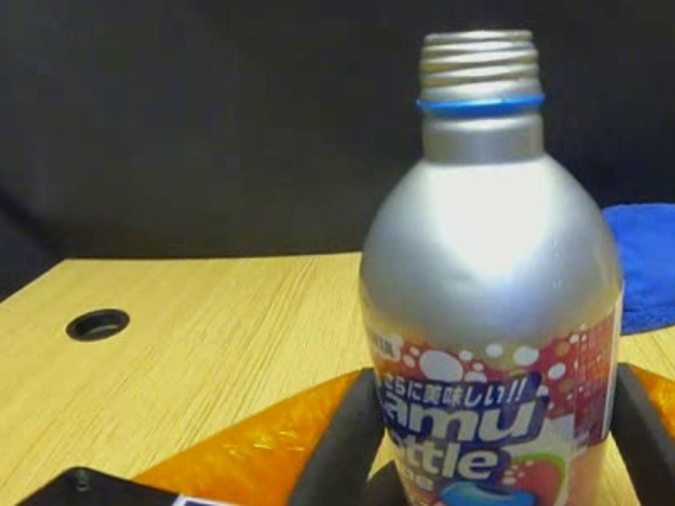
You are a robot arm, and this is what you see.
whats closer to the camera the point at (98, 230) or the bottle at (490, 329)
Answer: the bottle at (490, 329)
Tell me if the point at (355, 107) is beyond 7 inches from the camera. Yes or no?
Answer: yes
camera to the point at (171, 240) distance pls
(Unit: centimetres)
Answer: 47.2 centimetres
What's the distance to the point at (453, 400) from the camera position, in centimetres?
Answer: 10.3 centimetres
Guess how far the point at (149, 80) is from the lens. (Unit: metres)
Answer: 0.395 metres
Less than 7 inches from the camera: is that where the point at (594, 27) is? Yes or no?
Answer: no
